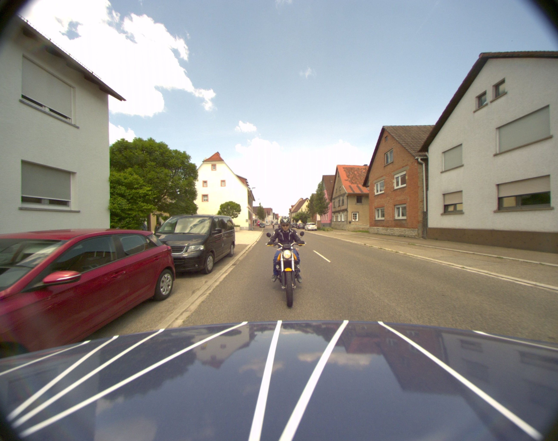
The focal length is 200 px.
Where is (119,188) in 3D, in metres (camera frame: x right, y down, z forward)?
(-7.94, -1.71, 9.71)

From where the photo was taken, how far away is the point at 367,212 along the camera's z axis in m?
31.0

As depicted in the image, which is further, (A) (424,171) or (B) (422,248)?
(A) (424,171)

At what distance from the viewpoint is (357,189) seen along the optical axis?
31.2m

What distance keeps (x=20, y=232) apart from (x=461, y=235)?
18.7 m

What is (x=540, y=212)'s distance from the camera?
7791 mm

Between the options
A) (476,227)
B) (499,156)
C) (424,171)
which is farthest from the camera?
(424,171)

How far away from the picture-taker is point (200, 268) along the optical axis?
544cm

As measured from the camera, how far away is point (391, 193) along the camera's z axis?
18.3m

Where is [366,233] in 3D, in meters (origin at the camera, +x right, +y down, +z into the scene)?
(10.34, 1.36, 23.44)

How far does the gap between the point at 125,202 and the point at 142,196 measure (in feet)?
2.59

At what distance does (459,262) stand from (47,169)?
14439 millimetres

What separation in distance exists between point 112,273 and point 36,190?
616 centimetres

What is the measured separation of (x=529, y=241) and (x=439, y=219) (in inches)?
200

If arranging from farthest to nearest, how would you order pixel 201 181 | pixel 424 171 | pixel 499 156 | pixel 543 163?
1. pixel 201 181
2. pixel 424 171
3. pixel 499 156
4. pixel 543 163

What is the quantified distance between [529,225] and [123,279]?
544 inches

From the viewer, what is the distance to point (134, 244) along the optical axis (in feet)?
11.4

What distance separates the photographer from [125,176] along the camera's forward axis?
29.6 feet

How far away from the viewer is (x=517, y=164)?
8.59 metres

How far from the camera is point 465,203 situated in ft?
36.4

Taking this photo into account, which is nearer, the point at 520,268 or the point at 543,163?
the point at 520,268

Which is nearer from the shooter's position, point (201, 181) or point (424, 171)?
point (424, 171)

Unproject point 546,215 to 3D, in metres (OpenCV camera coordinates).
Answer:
(10.38, -0.27, 7.62)
